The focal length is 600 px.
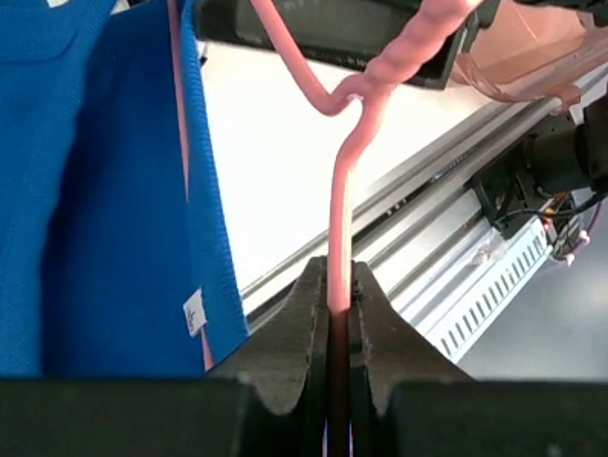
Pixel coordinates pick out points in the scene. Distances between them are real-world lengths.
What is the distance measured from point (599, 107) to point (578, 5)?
0.32 metres

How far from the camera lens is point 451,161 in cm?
53.3

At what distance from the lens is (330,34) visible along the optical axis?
7.19 inches

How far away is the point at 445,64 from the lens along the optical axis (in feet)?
0.60

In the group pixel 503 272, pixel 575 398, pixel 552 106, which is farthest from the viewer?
pixel 552 106

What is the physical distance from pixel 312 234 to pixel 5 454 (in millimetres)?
405

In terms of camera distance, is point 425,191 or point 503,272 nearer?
point 425,191

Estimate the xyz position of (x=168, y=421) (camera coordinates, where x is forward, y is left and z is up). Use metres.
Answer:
(0.033, 0.007, -0.010)

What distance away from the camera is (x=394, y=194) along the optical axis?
19.25 inches

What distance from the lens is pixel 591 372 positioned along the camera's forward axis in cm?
61.6

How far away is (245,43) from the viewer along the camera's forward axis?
0.18 meters

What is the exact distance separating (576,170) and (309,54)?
1.402 ft

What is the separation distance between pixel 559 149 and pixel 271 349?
52.4 centimetres

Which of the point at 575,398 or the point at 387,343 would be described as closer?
the point at 575,398

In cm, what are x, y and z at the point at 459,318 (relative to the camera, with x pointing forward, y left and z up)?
(51.0, -13.4, -7.7)

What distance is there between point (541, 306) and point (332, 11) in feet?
1.59

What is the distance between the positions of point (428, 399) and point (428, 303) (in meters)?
0.47

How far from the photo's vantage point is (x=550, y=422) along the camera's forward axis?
0.104 feet

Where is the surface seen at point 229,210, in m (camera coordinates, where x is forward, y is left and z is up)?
(0.402, 0.049, 0.013)

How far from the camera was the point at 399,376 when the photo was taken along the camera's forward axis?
0.244 feet

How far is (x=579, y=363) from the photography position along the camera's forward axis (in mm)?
605

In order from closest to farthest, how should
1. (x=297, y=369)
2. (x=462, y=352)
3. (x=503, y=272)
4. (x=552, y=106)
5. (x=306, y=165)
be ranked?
(x=297, y=369) < (x=306, y=165) < (x=462, y=352) < (x=503, y=272) < (x=552, y=106)

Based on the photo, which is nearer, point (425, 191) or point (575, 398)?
point (575, 398)
